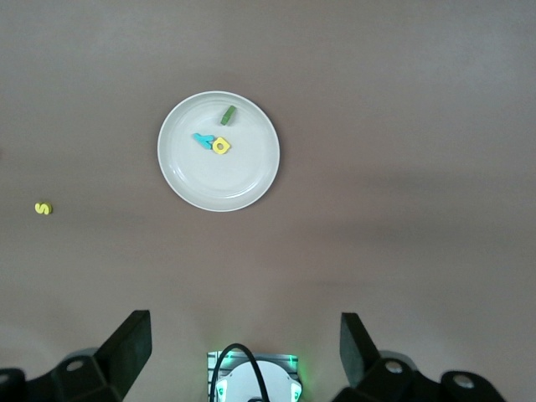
500 mm wide hole, the plate seen at [214, 182] pass or not
Format: JSON

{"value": true}

What is the depth value of the plate seen at [214, 182]? Give it in millimeters. Format: JSON

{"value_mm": 564}

